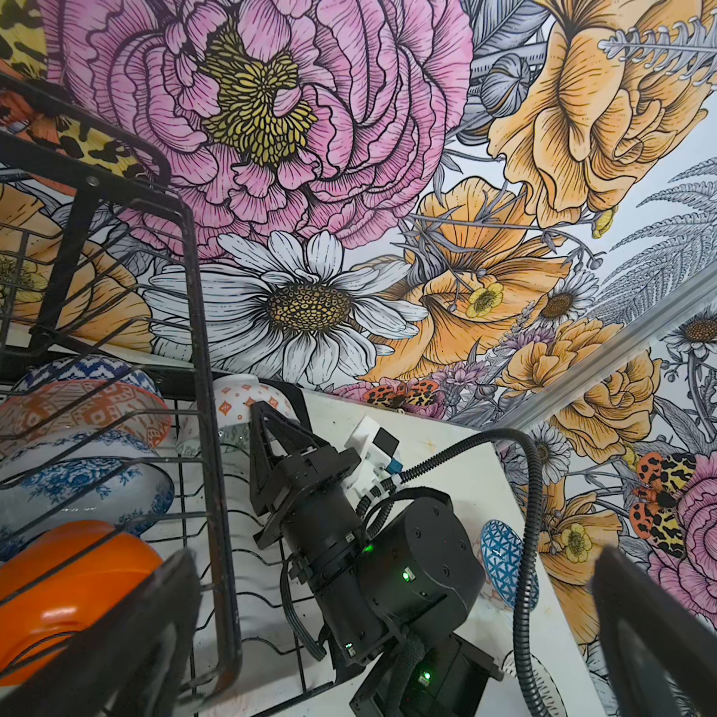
What is the fingertip distance to the blue-white floral bowl seen at (x=28, y=489)? [mm] Tell me briefly.

Something like 300 mm.

